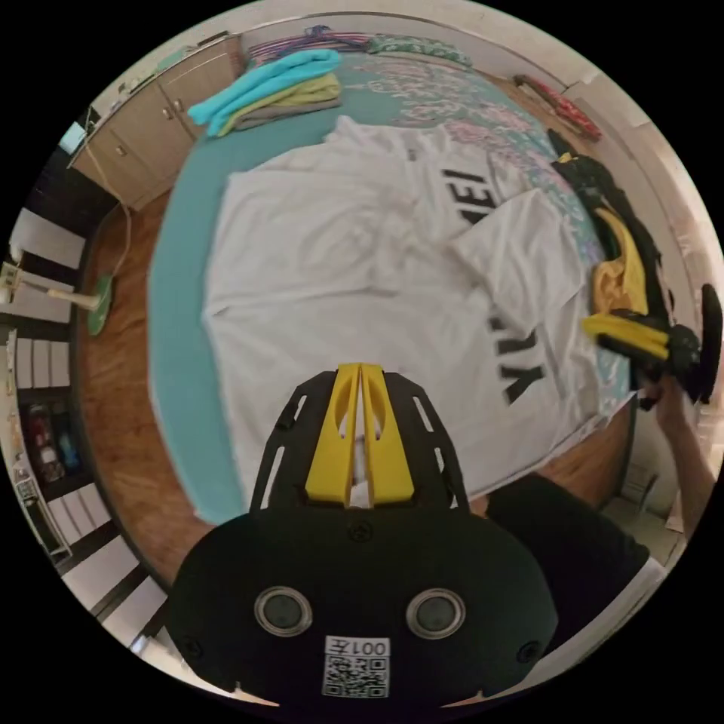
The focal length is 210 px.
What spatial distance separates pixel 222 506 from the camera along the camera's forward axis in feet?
0.823

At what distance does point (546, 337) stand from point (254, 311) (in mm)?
441

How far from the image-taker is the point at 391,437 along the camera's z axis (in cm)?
7.9

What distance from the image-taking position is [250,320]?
247mm

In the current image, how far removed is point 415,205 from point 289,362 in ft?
0.955

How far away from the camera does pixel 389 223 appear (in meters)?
0.256

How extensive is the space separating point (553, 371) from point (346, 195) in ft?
1.394

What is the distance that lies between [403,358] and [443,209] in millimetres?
250

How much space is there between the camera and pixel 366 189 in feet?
0.825

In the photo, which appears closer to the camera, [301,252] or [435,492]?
[435,492]

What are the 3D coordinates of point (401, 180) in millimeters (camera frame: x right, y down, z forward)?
(59, -302, 259)

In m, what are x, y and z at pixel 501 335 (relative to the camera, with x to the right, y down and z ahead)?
(0.195, -0.047, 0.266)

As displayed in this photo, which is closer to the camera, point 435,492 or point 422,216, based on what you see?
point 435,492

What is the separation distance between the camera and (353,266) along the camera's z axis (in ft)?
0.831

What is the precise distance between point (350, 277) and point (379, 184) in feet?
0.570

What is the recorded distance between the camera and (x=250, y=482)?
249 mm

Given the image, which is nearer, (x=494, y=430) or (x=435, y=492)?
(x=435, y=492)

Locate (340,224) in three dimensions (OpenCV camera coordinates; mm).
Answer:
(-33, -198, 252)

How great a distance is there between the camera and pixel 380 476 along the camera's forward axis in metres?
0.066

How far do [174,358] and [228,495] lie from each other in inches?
8.83

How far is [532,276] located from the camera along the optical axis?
0.911 feet
